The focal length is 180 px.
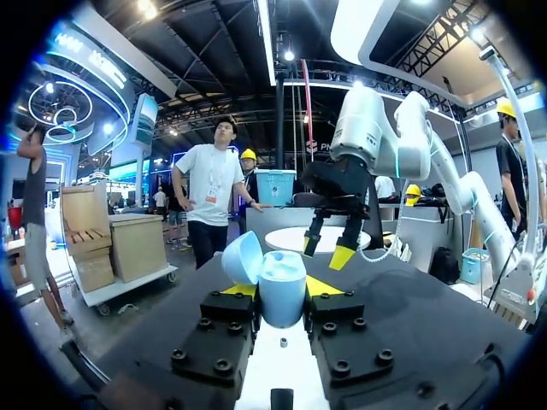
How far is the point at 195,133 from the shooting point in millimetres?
5579

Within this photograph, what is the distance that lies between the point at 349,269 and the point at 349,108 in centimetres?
43.4

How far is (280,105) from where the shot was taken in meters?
2.803

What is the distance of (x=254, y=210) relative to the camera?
147.3 cm

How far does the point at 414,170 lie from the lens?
0.970 ft

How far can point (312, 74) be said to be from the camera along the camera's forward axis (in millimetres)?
2748

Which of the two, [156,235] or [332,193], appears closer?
[332,193]

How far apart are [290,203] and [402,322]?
1.398 meters

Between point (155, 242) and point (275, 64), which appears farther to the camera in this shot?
point (275, 64)

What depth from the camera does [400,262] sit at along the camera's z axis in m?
0.490

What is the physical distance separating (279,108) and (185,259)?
9.668 feet

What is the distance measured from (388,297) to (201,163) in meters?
1.263

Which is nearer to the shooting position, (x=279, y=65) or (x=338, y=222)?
(x=338, y=222)

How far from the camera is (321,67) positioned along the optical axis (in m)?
2.641

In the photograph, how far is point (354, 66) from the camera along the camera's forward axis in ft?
7.918

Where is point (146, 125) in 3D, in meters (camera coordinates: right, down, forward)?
(-2.478, -1.542, 2.336)

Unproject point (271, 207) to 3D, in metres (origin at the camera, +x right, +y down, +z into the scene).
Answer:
(-0.085, -0.016, 1.477)

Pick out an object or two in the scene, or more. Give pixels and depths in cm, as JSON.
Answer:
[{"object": "case", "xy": [282, 289], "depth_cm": 8.2}]
